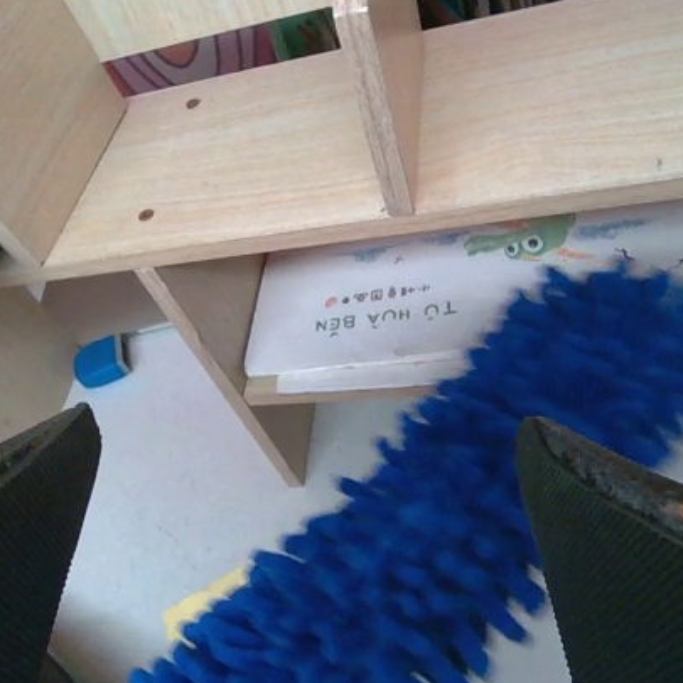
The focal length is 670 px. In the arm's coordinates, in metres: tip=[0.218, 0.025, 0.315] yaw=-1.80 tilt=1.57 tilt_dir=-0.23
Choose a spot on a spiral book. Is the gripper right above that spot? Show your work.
Spiral book: pixel (351, 316)
Going straight down, the gripper lands at: (390, 574)
Error right in the picture ≈ -0.027 m
Error up in the picture ≈ 0.190 m
Picture right, in the arm's axes = (cos(yaw), sin(yaw)) = (cos(-1.80), sin(-1.80)) = (-0.227, -0.974)
Picture up, in the arm's axes = (-sin(yaw), cos(yaw)) = (0.974, -0.227)
Move = error right · picture right + error up · picture up = -0.027 · (-0.227, -0.974) + 0.190 · (0.974, -0.227) = (0.191, -0.017) m
Goal = tip + move = (0.218, 0.025) + (0.191, -0.017) = (0.409, 0.008) m
Distance to move = √(0.191² + (-0.017)²) = 0.192 m
Lined up (within 0.02 m)? 0.192 ≥ 0.02, so no
